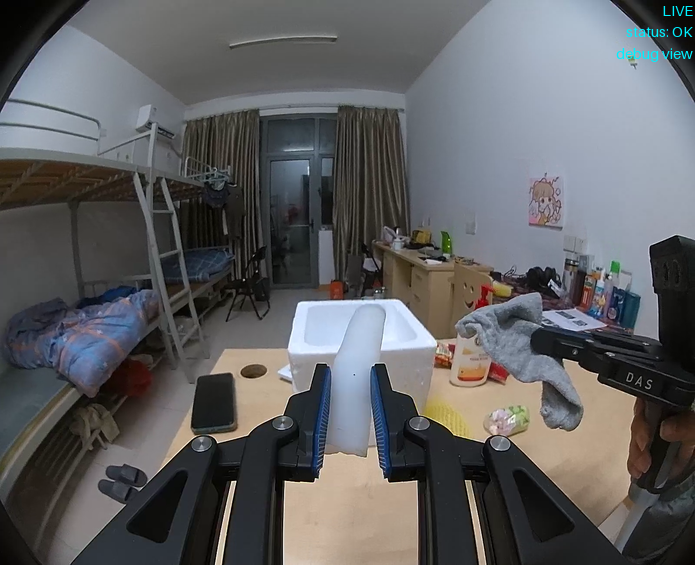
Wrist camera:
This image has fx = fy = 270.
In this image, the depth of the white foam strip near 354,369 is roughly 0.13 metres.
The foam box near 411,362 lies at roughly 0.30 metres from the camera.
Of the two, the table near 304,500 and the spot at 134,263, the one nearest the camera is the table near 304,500.
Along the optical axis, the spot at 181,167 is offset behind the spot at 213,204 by 0.61 metres.
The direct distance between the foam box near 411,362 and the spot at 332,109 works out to 4.09 metres.
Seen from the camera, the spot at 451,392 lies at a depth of 0.46 metres.
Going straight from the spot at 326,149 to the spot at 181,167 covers 2.24 metres.
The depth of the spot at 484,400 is 0.43 metres.
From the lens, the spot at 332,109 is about 3.17 metres away.
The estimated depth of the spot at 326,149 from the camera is 3.46 metres.
